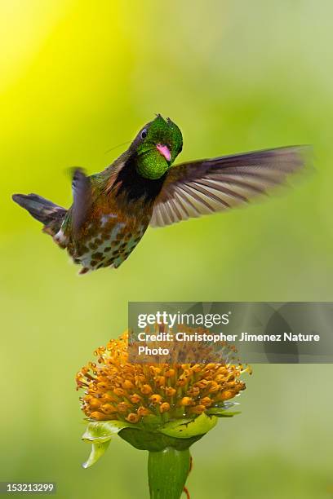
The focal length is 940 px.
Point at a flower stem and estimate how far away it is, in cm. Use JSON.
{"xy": [168, 472], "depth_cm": 20.8}
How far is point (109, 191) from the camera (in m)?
0.23
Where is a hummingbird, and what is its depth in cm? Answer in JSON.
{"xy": [154, 192], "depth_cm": 23.5}
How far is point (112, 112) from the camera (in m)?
0.30
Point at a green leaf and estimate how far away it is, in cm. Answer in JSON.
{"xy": [189, 426], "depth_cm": 20.1}
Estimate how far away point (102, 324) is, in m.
0.29
